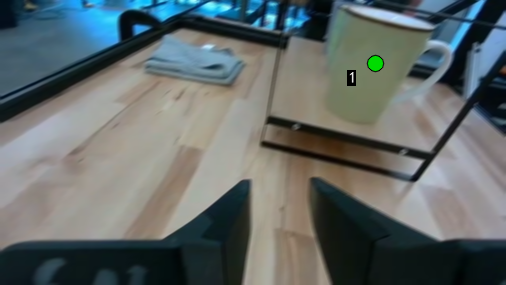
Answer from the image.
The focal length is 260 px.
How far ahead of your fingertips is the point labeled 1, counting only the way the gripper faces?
7.5 inches
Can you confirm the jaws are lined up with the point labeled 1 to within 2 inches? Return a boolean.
False
